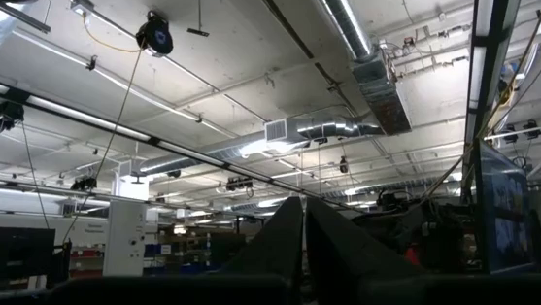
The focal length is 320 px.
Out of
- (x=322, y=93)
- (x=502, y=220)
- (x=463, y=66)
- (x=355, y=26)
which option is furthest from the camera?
(x=322, y=93)

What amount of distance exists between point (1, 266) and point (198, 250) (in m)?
2.824

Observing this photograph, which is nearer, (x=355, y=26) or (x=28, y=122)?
(x=355, y=26)

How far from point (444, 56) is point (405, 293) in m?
3.320

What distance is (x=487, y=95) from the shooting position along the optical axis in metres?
2.193

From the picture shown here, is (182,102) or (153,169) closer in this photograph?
(182,102)

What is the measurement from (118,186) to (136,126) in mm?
1458

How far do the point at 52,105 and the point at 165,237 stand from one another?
11.509 ft

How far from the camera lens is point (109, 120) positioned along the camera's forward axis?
2533 millimetres

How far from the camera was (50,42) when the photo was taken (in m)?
2.614

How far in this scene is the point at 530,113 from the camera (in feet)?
11.285

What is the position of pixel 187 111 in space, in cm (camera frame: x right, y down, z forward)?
(-101.4, -50.6, 387.7)

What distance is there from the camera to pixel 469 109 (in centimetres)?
243.8

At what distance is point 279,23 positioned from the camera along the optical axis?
2631mm

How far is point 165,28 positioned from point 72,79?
1272 mm

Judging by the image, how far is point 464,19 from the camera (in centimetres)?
248.7

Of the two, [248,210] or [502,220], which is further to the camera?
[248,210]

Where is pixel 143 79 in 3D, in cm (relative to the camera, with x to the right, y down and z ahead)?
(-131.2, -75.6, 325.0)

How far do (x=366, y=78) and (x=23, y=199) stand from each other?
5.741 meters

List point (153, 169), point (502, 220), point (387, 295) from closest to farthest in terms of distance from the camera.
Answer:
point (387, 295) → point (502, 220) → point (153, 169)

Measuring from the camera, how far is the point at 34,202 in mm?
5319

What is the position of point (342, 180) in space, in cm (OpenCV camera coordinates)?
(122.4, 47.3, 533.5)

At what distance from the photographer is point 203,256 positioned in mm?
4885
